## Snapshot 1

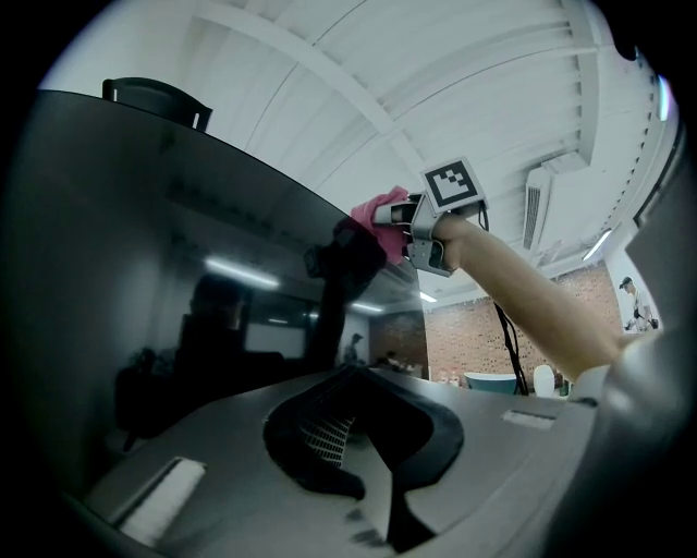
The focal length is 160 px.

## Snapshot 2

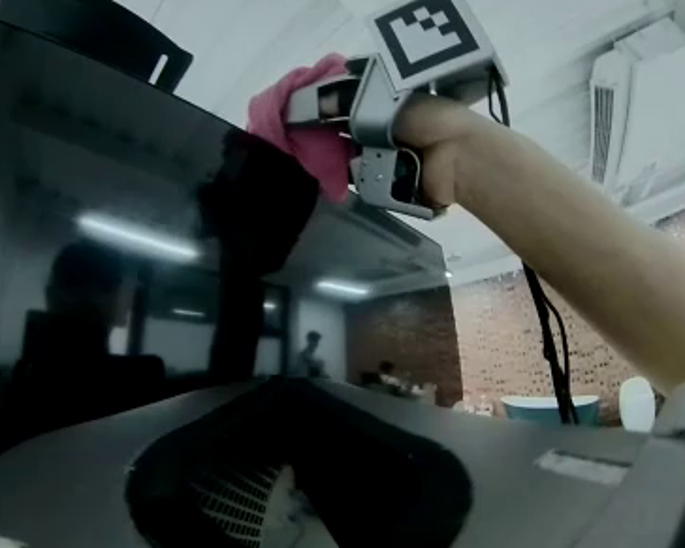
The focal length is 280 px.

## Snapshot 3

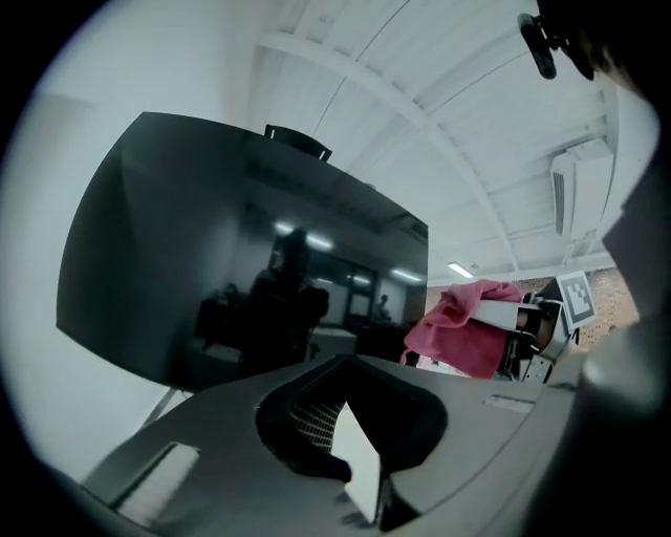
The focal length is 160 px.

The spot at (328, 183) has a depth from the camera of 17 in.
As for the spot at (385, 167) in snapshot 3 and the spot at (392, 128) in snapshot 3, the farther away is the spot at (385, 167) in snapshot 3.
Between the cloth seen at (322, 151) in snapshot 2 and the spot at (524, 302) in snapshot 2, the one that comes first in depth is the cloth seen at (322, 151) in snapshot 2.
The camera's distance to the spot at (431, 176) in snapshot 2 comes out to 8 in.
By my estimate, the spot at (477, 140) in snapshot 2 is 7 in from the camera.
